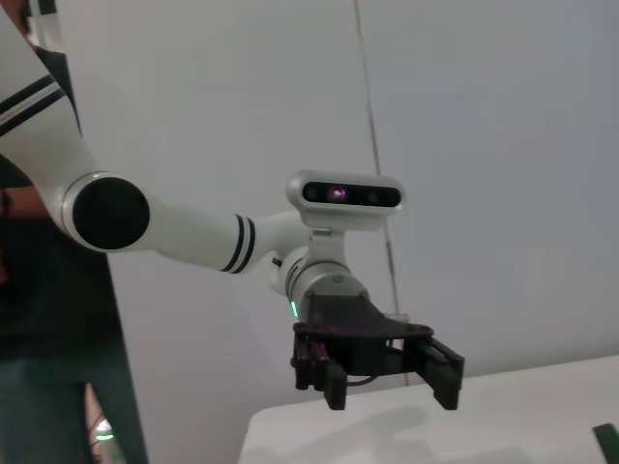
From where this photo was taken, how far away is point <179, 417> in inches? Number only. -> 32.6
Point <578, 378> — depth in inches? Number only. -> 30.7
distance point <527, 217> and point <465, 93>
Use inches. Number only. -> 7.5
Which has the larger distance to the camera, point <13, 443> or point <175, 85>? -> point <13, 443>
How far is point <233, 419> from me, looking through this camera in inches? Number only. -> 32.8
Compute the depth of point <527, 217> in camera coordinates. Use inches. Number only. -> 31.9
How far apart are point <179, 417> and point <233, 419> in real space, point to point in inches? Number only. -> 3.0
